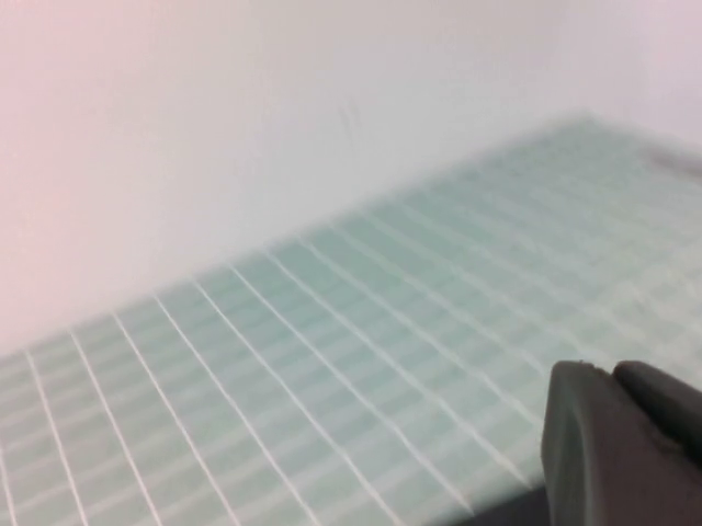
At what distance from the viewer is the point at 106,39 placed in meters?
0.610

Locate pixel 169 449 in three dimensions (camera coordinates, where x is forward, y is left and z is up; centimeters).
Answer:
(55.8, 14.9, -14.8)

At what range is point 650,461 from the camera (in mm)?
78

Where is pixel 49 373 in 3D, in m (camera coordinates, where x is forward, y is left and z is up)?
(0.678, 0.302, -0.102)

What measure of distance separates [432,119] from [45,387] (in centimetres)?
53.4

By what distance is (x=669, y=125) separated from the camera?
95.1 centimetres

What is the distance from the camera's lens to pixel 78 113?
633 millimetres

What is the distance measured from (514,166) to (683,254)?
0.301m

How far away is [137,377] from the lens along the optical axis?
652mm

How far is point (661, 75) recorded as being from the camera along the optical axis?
92.3 centimetres

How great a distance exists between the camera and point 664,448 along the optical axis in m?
0.082

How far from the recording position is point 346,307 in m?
0.703

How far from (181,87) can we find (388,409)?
0.375m

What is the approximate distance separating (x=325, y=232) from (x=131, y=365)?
303 millimetres

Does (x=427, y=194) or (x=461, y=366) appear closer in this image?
(x=461, y=366)

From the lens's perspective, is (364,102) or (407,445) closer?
(407,445)

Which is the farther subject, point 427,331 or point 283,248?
point 283,248

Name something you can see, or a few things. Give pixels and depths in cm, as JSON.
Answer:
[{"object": "pale wall", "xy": [219, 110], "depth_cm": 69.1}]
